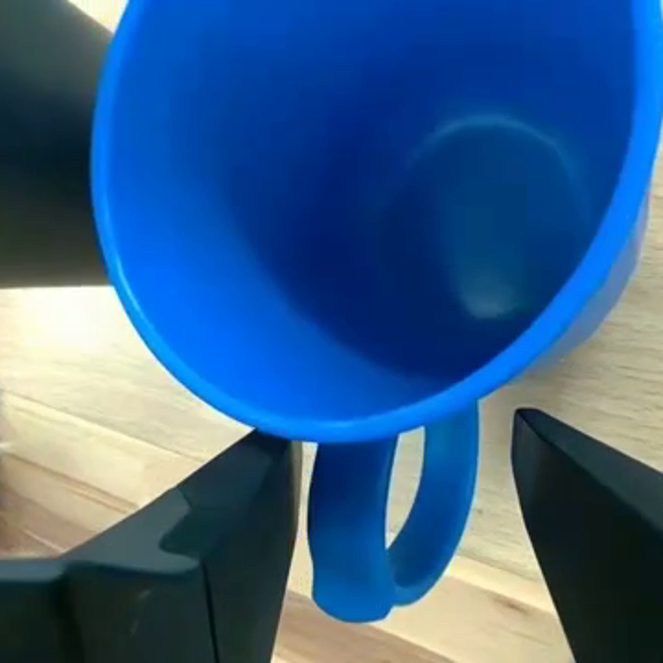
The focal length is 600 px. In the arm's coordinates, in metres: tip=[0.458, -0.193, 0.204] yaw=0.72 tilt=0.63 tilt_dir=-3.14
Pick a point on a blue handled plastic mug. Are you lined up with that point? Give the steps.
Blue handled plastic mug: at (372, 157)
Spot straight below the gripper: (413, 434)
Offset right in the image ≈ -0.022 m
Offset up in the image ≈ 0.062 m
Image right, in the arm's axes = (cos(yaw), sin(yaw)) = (cos(0.72), sin(0.72)) = (0.752, 0.659)
Image up, in the arm's axes = (-sin(yaw), cos(yaw)) = (-0.659, 0.752)
Move = offset right · image right + offset up · image up = -0.022 · (0.752, 0.659) + 0.062 · (-0.659, 0.752) = (-0.057, 0.032) m
New position = tip + move = (0.458, -0.193) + (-0.057, 0.032) = (0.401, -0.161) m
Distance to move = √((-0.057)² + 0.032²) = 0.065 m
Lined up (within 0.02 m)? 0.065 ≥ 0.02, so no
